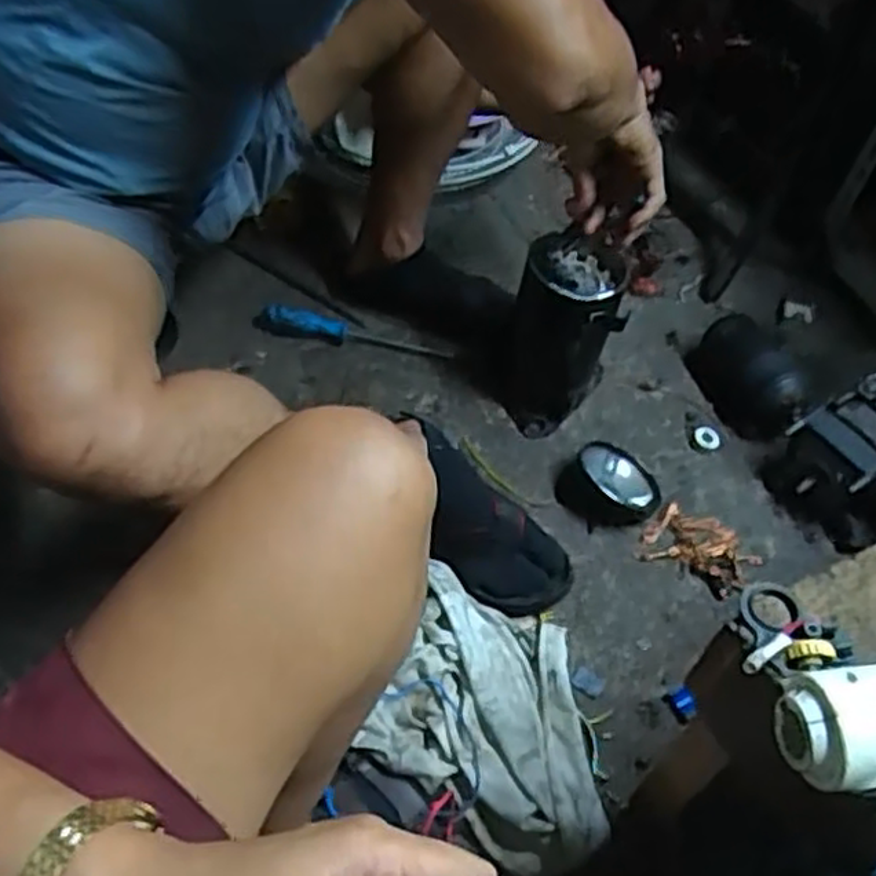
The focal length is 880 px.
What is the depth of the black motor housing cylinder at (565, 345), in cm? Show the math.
Edge pixels: (583, 232), (532, 437)
Physical size across the view ~ 25.2 cm
Apparent size = sqrt((583 - 532)**2 + (437 - 232)**2) = 211 px
Distance from the camera = focal length * physical size / apparent size = 880 * 25.2 / 211 = 105.1 cm
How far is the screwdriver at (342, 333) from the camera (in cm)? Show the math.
Edge pixels: (253, 320), (456, 354)
Physical size across the view ~ 26.6 cm
Apparent size = sqrt((456 - 253)**2 + (354 - 320)**2) = 206 px
Distance from the camera = focal length * physical size / apparent size = 880 * 26.6 / 206 = 113.6 cm
